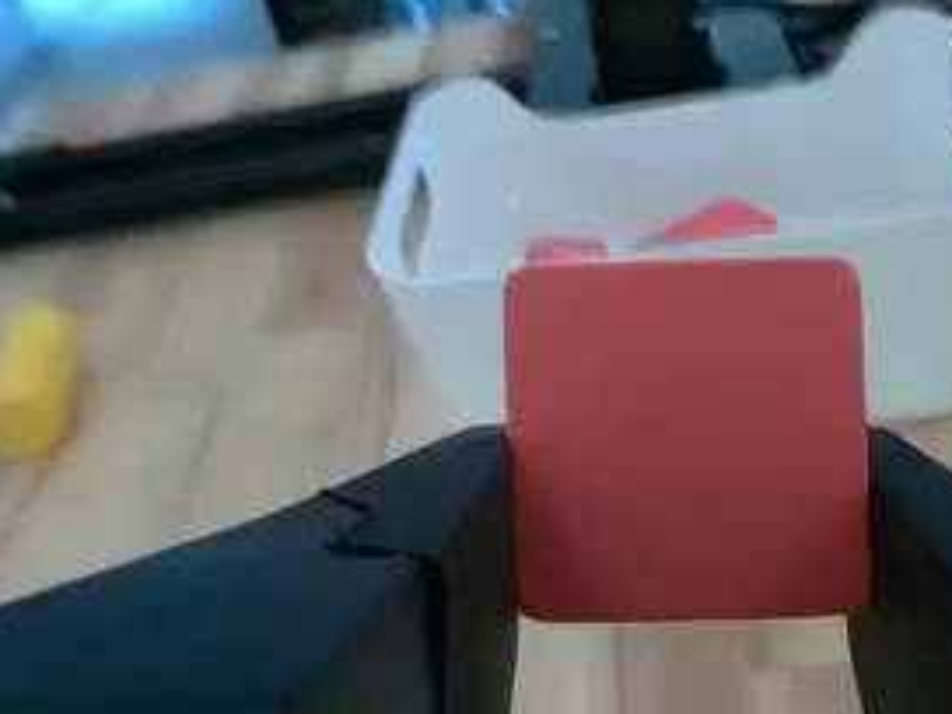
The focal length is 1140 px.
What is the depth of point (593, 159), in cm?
43.9
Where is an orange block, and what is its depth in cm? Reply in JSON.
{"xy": [680, 358], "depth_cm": 9.3}
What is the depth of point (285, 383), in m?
0.437
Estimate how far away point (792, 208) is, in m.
0.435
